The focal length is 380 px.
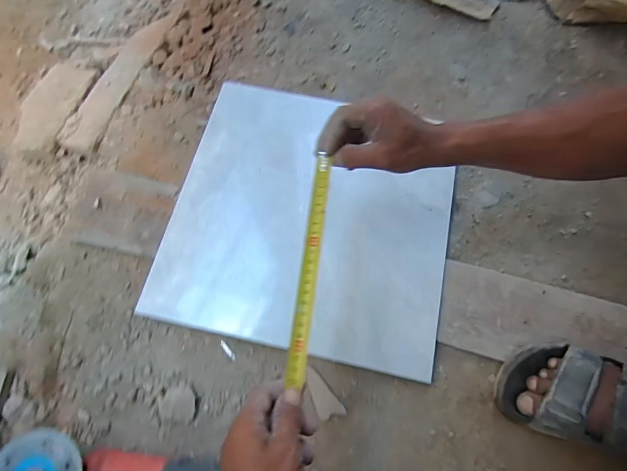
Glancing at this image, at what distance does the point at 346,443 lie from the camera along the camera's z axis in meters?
0.481

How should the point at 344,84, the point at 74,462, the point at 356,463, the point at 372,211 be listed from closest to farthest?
the point at 74,462
the point at 356,463
the point at 372,211
the point at 344,84

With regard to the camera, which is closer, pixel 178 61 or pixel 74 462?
pixel 74 462

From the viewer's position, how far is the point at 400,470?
47.4 cm

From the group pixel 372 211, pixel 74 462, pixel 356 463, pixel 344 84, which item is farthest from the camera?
pixel 344 84

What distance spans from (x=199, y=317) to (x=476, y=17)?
0.718 m

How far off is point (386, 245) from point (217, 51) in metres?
0.472

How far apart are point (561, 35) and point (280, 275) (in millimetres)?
698

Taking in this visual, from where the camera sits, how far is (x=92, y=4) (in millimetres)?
910

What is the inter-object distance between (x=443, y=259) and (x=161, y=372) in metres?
0.414

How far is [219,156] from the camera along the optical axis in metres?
0.603

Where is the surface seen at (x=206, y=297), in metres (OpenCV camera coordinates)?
(-0.146, 0.084, 0.518)

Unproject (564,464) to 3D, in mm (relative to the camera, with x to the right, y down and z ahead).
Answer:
(304, 277, 459)

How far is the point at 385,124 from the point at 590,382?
1.262ft

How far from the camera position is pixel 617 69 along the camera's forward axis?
0.686m

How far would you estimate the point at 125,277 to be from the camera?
54.8 cm

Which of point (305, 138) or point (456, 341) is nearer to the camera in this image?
point (456, 341)

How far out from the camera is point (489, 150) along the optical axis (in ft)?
1.241

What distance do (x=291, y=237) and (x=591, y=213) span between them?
0.460 metres

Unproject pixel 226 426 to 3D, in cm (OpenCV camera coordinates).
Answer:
(-11.2, 24.5, 48.7)

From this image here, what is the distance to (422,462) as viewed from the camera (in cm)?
47.6

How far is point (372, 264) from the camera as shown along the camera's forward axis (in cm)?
52.5

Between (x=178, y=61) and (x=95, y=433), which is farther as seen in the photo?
(x=178, y=61)
